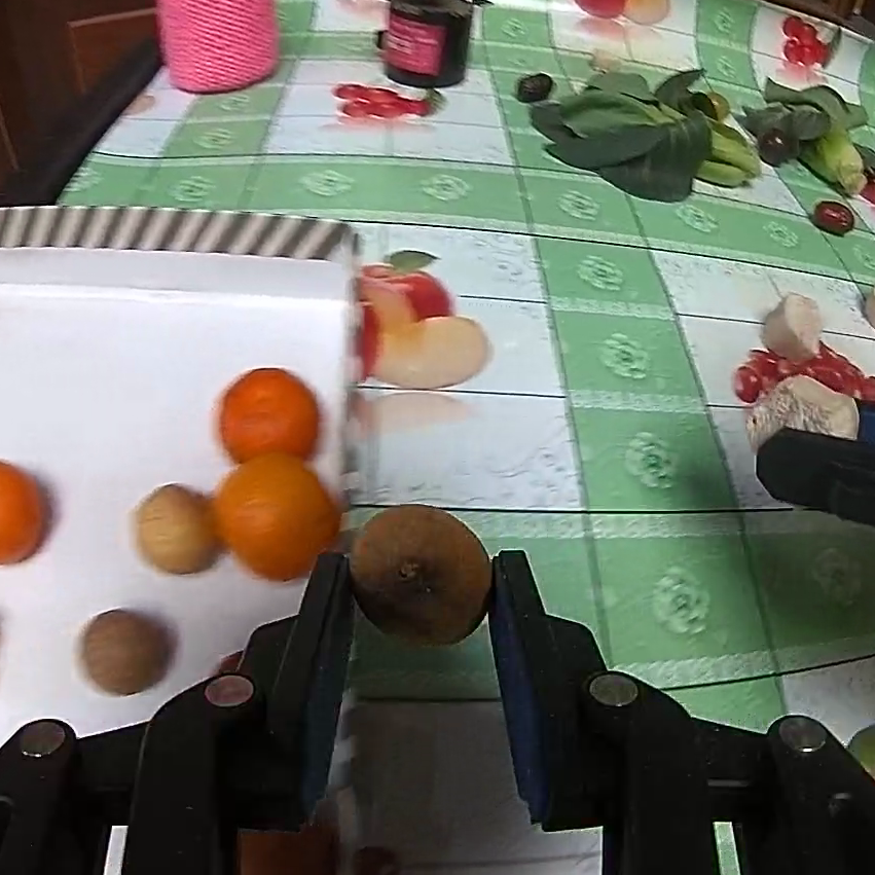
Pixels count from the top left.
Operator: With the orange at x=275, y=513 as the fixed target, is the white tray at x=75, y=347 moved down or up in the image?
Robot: down
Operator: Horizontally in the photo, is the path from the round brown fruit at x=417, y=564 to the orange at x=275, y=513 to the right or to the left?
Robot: left
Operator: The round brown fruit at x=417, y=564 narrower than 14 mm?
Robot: No
